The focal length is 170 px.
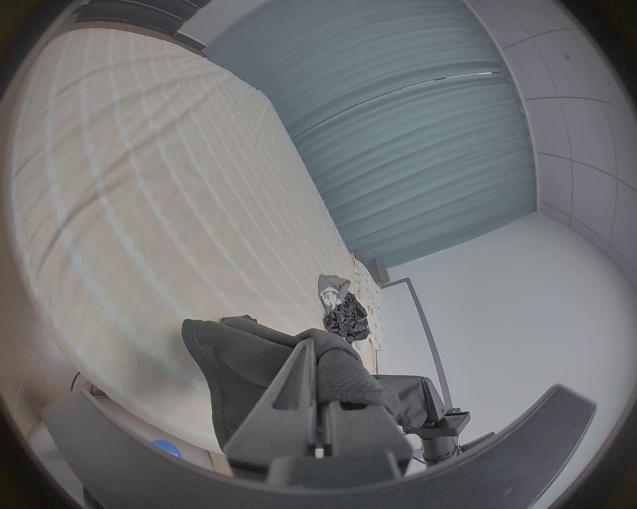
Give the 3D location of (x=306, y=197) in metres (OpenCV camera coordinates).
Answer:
(-0.068, -0.330, 0.975)

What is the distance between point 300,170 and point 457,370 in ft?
5.379

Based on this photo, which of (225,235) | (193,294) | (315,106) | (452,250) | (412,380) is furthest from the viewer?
(452,250)

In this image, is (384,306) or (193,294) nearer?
(193,294)

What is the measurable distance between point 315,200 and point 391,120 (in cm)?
106.1

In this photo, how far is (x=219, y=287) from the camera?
30.1cm

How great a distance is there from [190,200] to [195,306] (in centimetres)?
20.8

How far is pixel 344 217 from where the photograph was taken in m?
1.745

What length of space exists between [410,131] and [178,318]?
6.204ft

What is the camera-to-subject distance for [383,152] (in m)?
1.368

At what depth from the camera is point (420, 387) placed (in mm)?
190

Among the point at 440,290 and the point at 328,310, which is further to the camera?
the point at 440,290

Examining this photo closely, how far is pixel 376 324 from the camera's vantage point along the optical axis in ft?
3.736

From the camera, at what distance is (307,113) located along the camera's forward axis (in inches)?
50.53

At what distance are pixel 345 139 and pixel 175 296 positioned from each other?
166.2 centimetres

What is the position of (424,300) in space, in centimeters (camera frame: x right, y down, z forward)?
(93.9, 40.6, 133.6)

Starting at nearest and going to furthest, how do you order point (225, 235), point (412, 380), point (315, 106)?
point (412, 380) < point (225, 235) < point (315, 106)

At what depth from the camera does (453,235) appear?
1633 millimetres

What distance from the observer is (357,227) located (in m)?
1.780

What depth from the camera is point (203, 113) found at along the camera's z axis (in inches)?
14.23

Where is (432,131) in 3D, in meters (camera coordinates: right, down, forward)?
(1.046, -1.125, 1.175)

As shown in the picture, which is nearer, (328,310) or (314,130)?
(328,310)

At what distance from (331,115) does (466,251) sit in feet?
6.309
